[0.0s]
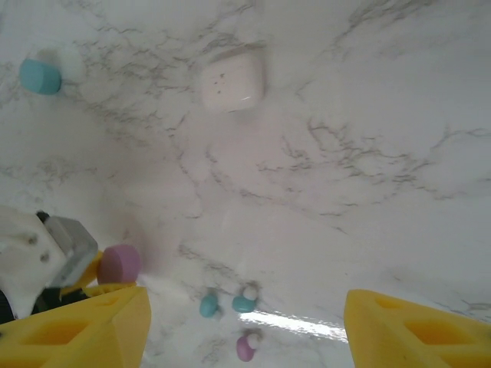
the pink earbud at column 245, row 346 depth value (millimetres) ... 274
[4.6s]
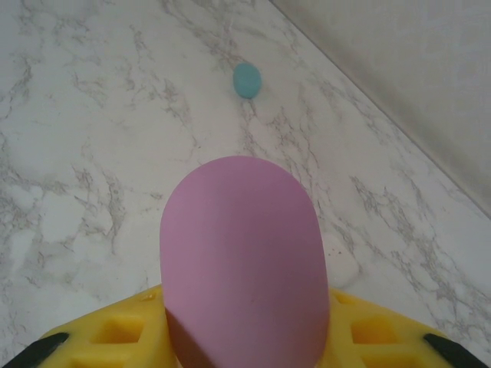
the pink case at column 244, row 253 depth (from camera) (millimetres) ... 72
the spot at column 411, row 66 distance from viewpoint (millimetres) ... 505
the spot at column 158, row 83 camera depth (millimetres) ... 447
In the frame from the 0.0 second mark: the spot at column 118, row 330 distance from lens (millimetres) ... 73
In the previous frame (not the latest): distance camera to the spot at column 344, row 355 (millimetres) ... 238
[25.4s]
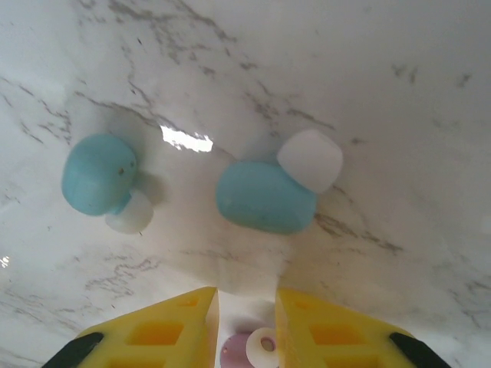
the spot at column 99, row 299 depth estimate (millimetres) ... 120
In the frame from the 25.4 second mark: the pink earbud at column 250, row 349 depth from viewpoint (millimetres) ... 98
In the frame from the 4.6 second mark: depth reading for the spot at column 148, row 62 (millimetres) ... 467
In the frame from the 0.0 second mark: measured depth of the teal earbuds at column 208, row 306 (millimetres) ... 286
